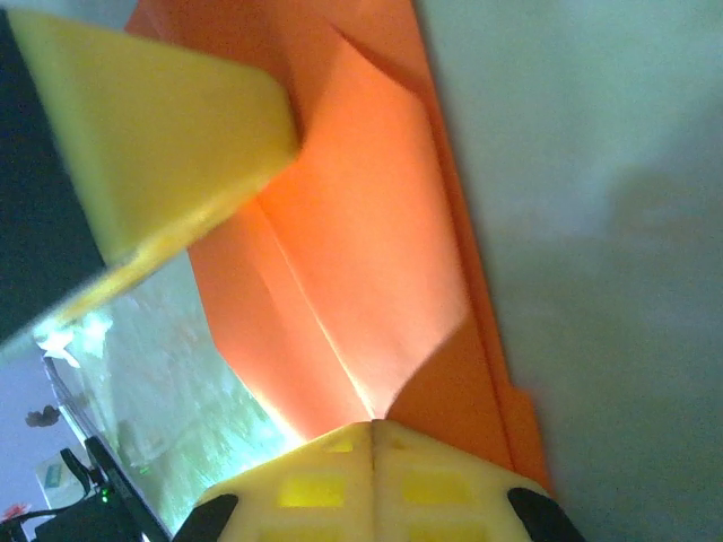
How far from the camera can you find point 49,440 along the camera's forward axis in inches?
24.22

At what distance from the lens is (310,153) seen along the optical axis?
82 mm

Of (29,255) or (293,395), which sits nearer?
(29,255)

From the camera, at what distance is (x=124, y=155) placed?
0.062 metres

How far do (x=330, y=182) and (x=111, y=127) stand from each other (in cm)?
3.6

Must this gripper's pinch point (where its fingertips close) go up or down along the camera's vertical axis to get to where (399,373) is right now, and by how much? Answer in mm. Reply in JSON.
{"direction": "up", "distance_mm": 17}

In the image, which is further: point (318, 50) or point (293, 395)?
point (293, 395)

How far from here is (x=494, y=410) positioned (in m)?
0.070

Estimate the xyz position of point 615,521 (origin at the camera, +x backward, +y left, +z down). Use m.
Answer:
(-0.062, -0.036, 0.036)

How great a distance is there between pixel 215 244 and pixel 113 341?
17.5cm

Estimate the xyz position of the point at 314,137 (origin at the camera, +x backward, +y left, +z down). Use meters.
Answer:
(-0.080, 0.009, -0.025)

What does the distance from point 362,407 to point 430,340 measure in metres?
0.030

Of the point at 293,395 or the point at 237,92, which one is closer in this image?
the point at 237,92

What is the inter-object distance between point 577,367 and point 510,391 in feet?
0.039

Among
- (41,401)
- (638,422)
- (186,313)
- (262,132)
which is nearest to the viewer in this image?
(638,422)

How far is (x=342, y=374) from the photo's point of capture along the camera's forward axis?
0.098 metres

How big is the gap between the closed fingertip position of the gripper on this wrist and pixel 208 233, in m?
0.072

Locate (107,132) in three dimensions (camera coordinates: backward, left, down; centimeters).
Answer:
(-6.1, 3.6, -1.9)

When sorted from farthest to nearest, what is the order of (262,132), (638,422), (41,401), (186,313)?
(41,401) → (186,313) → (262,132) → (638,422)

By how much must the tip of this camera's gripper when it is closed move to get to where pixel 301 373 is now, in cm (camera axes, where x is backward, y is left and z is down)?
(-1.8, 1.8, -1.1)

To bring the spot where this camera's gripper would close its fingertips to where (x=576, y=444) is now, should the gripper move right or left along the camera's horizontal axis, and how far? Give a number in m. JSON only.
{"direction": "right", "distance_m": 0.029}

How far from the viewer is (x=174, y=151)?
6.7 cm

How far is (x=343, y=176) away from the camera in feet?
0.256

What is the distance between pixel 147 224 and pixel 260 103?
0.095 ft

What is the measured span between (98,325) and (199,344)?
0.155 m

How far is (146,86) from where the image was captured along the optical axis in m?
0.064

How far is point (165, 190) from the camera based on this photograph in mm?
66
